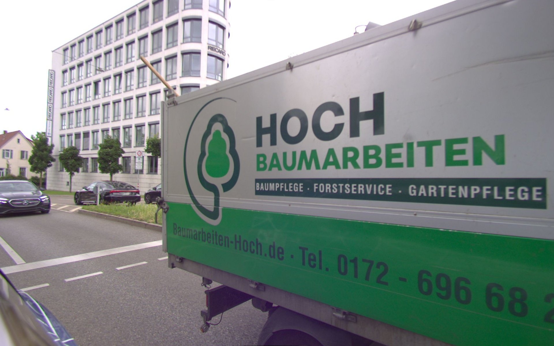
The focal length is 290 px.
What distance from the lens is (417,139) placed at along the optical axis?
1.14 metres

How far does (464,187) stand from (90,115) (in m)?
48.4

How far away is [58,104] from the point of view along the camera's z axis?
47511 millimetres

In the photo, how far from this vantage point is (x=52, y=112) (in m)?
48.1

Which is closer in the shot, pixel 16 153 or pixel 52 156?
pixel 52 156

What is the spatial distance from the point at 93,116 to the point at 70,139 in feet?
28.0

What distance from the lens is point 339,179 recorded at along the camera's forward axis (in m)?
1.31

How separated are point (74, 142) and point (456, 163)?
5257 cm

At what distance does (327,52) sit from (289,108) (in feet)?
1.01

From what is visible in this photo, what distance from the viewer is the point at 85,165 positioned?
43666mm

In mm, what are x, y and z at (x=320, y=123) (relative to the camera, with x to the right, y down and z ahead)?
(231, -229, 1395)

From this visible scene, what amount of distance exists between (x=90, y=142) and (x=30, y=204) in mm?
32094

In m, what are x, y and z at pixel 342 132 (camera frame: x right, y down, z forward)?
(0.32, -0.18, 1.31)

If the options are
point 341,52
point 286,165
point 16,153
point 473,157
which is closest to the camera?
point 473,157

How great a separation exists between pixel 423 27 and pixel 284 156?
31.1 inches

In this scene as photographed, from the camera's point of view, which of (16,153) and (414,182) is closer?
(414,182)

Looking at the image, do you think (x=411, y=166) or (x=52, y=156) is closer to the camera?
(x=411, y=166)

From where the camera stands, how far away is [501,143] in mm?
1020

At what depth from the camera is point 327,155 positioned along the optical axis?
53.5 inches

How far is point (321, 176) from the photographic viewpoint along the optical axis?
137 centimetres

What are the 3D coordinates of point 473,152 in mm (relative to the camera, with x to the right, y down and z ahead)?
(730, -70, 1046)

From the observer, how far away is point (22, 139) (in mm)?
61219

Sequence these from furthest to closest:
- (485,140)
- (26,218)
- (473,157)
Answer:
(26,218) > (473,157) > (485,140)
